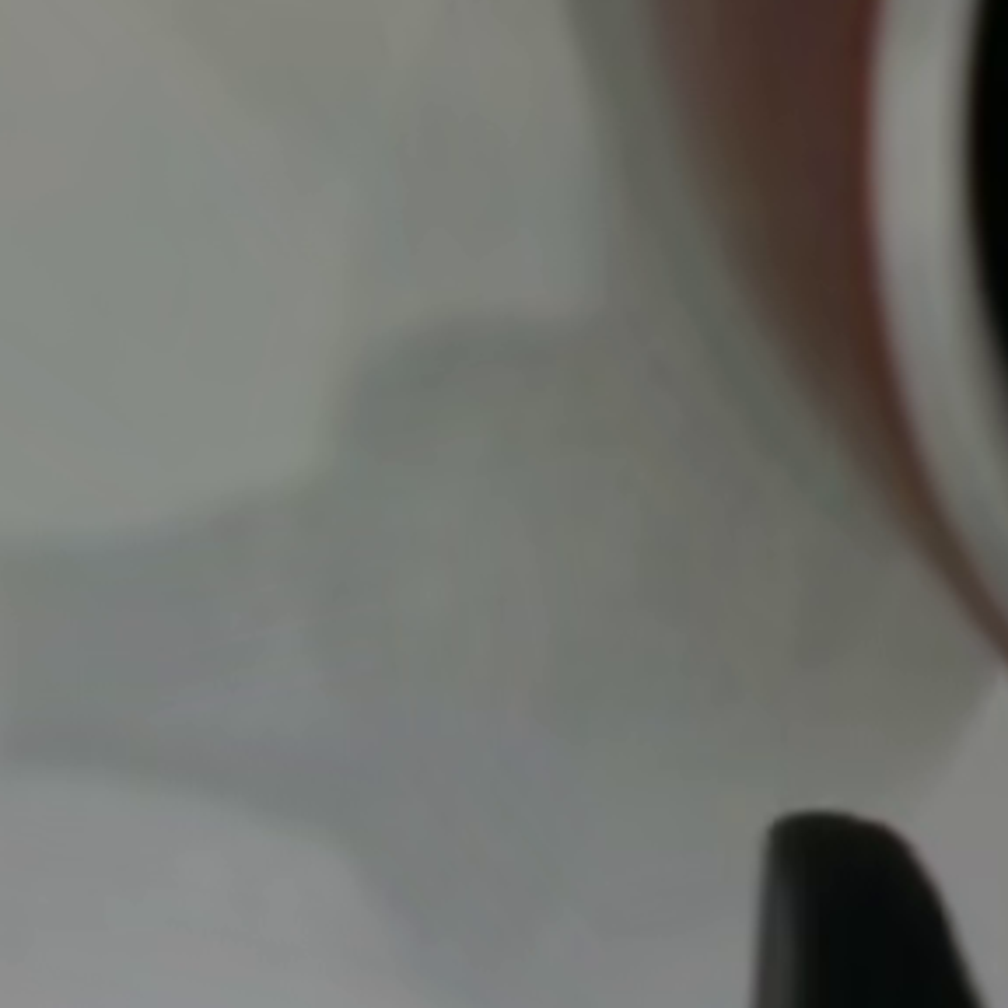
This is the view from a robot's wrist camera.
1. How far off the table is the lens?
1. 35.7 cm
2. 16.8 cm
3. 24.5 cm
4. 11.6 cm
2
